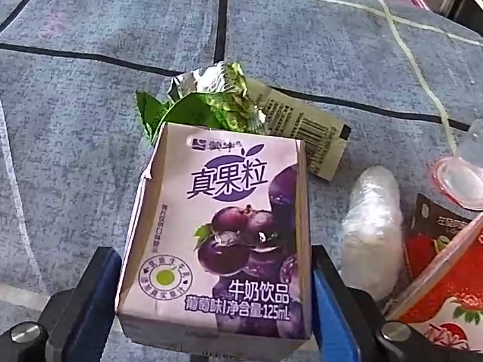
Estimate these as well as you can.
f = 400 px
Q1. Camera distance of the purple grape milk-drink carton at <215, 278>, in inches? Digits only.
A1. 3.9

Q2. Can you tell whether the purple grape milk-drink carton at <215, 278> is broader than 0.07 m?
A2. No.

